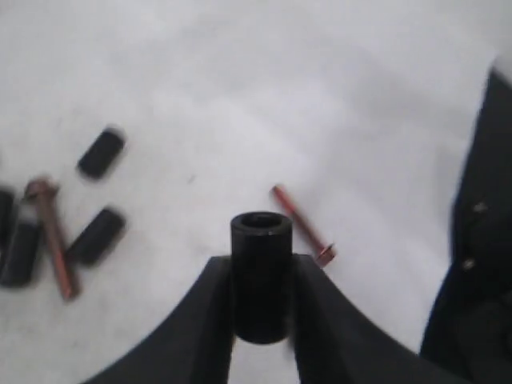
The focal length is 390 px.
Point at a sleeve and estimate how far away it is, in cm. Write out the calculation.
Position in the image: (261, 236)
Edges: (261, 211), (261, 343)
Apparent span = 343 - 211 = 132 px
Actual span: about 3.6 cm
Distance = focal length * actual span / apparent span = 390 * 3.6 / 132 = 10.6 cm
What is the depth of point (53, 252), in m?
0.196
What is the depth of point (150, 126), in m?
0.237
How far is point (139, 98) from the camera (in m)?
0.239
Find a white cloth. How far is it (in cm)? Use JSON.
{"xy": [280, 80], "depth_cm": 28.0}
